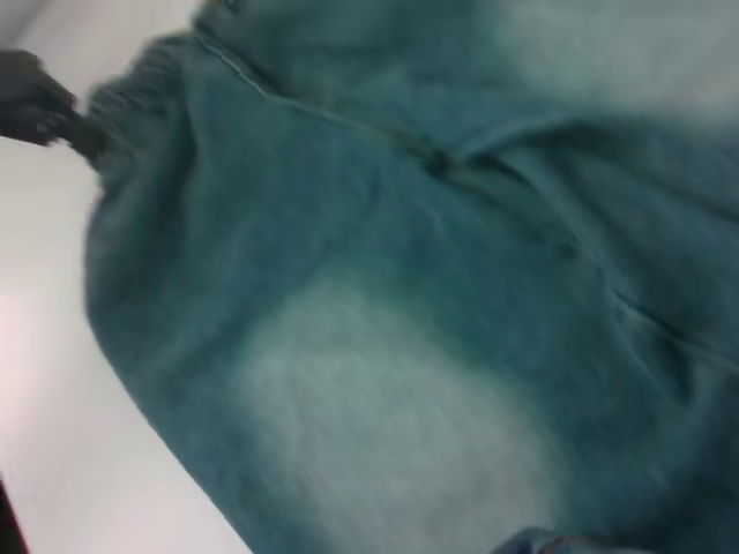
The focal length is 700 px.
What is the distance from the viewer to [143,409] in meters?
0.364

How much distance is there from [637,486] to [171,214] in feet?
1.025

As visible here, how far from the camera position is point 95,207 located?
19.07 inches

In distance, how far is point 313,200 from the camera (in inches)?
14.44

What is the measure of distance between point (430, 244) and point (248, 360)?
0.106 m

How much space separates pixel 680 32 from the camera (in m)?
0.292

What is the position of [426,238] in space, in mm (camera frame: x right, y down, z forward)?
(23, -18, 317)

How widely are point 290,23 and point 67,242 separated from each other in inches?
8.52

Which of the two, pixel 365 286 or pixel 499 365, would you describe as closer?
pixel 499 365

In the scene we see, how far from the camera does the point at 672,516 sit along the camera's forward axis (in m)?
0.218

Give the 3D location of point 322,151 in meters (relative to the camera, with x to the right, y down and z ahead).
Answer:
(-0.029, -0.068, 0.372)

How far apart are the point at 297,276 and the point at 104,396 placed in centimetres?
13.6

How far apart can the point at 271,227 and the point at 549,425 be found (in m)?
0.190

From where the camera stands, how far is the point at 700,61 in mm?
281

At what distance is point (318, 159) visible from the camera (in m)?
0.373

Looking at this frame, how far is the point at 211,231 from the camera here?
0.404m

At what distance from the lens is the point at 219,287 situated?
0.377 meters

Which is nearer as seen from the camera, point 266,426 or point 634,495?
point 634,495

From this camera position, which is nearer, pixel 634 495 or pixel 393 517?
pixel 634 495

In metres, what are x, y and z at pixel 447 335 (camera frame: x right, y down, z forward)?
(0.029, 0.024, 0.290)

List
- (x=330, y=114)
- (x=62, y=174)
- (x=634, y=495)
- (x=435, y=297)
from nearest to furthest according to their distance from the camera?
(x=634, y=495), (x=435, y=297), (x=330, y=114), (x=62, y=174)

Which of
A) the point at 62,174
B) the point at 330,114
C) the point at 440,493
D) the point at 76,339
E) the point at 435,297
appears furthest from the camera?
the point at 62,174

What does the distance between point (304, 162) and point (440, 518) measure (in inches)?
8.10
